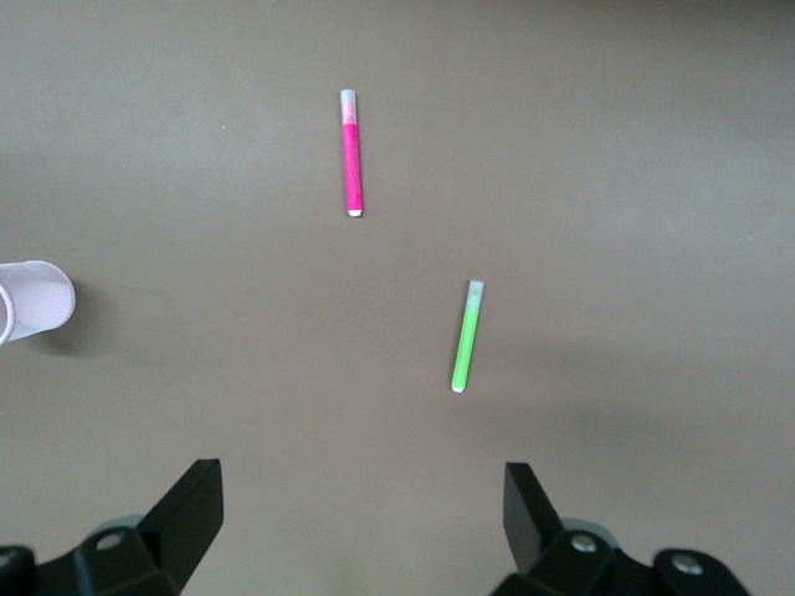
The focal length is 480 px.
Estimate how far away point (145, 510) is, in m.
0.606
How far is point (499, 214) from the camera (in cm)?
54.1
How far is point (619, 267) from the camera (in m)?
0.551
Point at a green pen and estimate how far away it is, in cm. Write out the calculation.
Position in the image: (466, 337)
Edge pixels: (457, 392), (477, 280)
Size in the image = sqrt((477 - 457)^2 + (392 - 280)^2) = 114 px
True size ≈ 13.4 cm
Distance = focal length * true size / size in the image = 480 * 13.4 / 114 = 56.4 cm
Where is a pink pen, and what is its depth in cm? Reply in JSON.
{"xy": [350, 152], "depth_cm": 52.3}
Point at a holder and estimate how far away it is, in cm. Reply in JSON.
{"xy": [31, 302], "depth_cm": 47.9}
